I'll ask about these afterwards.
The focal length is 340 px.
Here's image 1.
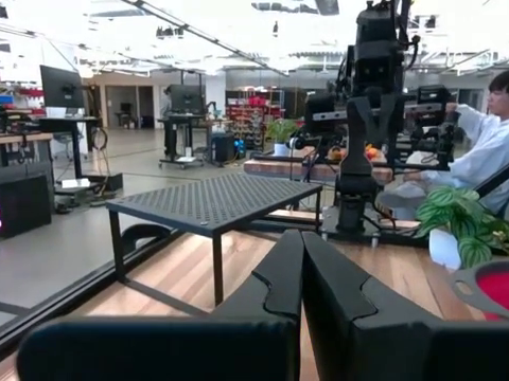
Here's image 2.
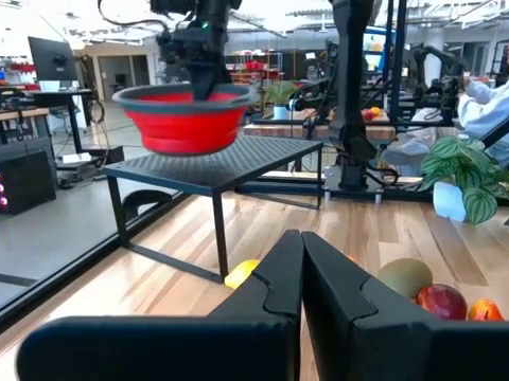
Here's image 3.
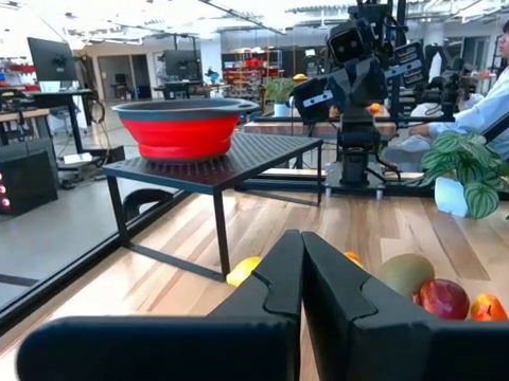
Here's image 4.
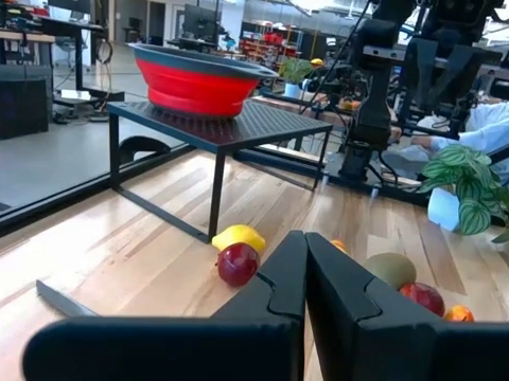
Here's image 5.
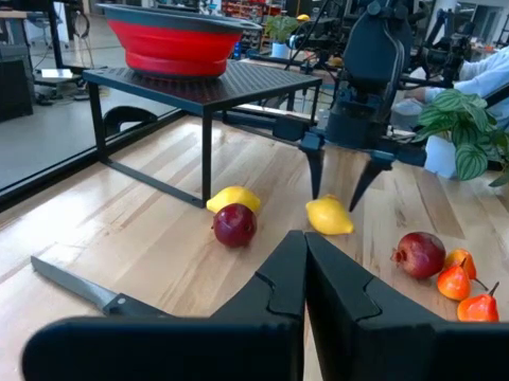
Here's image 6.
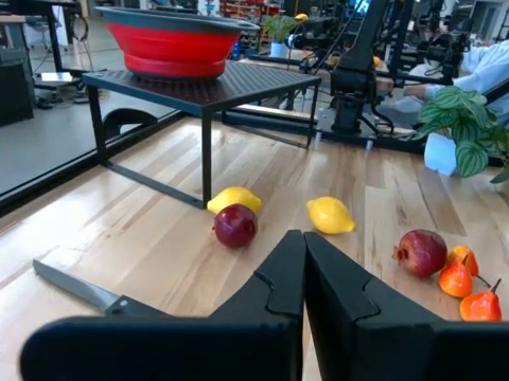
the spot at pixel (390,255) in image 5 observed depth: 0.4 metres
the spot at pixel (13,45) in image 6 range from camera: 3.6 metres
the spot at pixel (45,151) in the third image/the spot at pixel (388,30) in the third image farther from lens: the spot at pixel (45,151) in the third image
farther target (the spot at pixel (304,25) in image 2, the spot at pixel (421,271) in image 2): the spot at pixel (304,25) in image 2
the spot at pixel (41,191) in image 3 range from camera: 3.5 metres
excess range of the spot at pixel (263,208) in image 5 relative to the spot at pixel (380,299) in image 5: 0.4 metres
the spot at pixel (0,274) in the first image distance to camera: 2.6 metres
